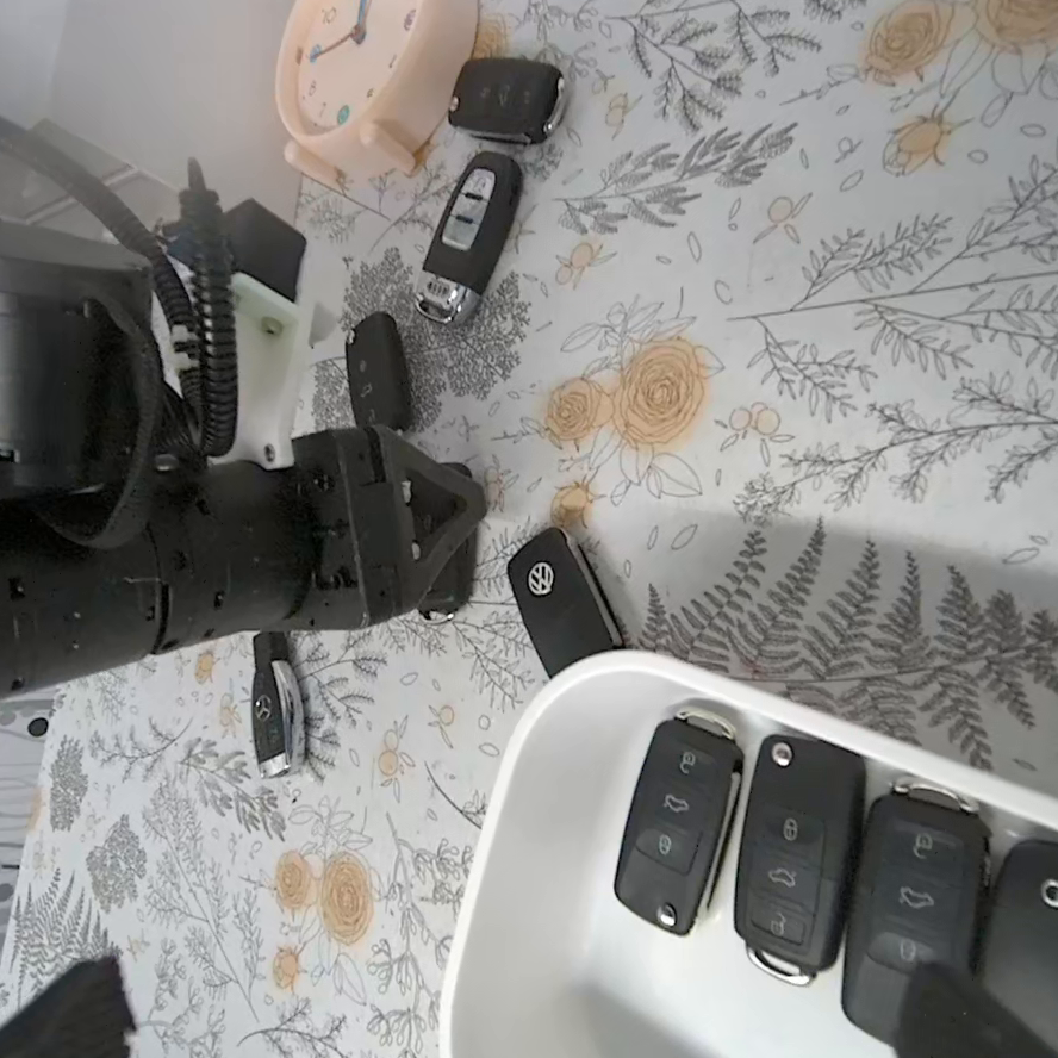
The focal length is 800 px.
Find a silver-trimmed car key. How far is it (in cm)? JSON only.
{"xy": [684, 790], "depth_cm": 27.1}
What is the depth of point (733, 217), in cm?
31.5
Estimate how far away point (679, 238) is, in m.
0.328
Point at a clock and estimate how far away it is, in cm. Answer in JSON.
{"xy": [374, 50], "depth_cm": 43.1}
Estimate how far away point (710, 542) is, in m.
0.300
